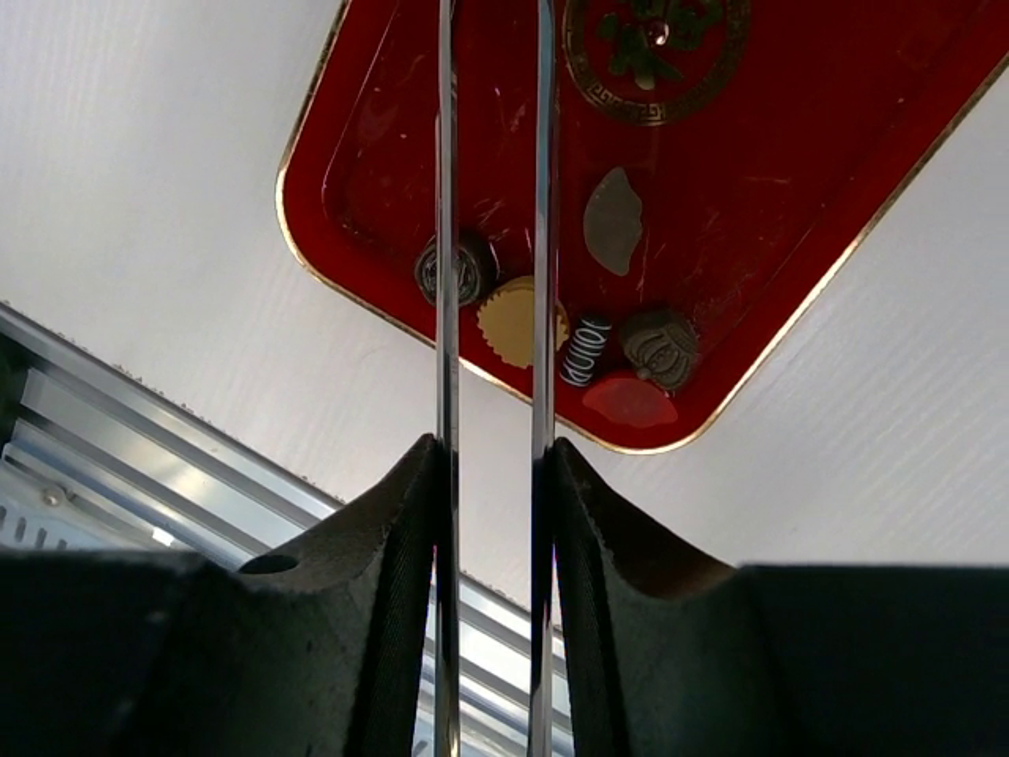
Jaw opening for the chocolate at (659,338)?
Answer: 2.2 cm
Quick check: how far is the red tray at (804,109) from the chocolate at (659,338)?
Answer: 8.1 cm
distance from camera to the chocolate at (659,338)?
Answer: 20.3 cm
